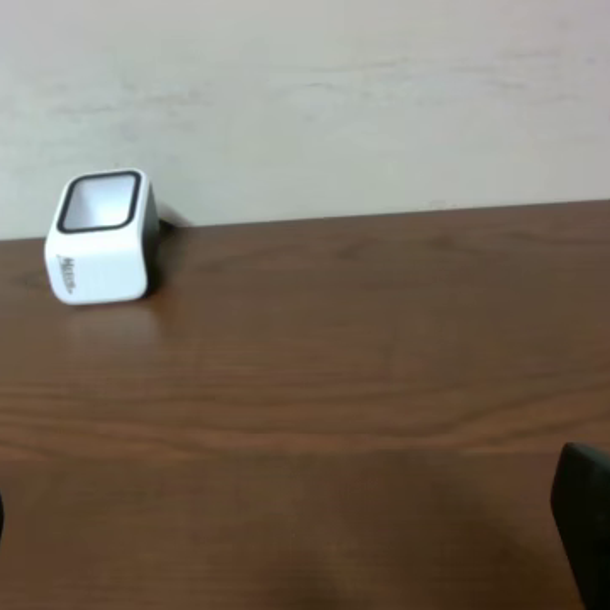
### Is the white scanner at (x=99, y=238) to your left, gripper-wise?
yes

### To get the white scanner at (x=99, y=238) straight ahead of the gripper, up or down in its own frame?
down

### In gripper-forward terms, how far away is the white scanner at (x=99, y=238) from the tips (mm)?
about 373 millimetres

